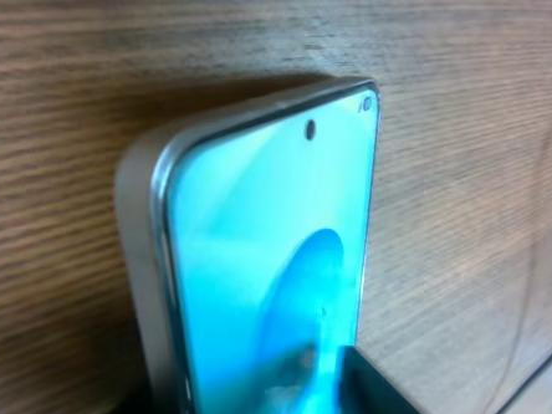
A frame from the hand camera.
[request] how much do we translate the arm in the plane at right angles to the fingers to target the phone
1) 0.002 m to the left, 0.052 m down 2) 0.002 m to the left, 0.052 m up
[reply] 2
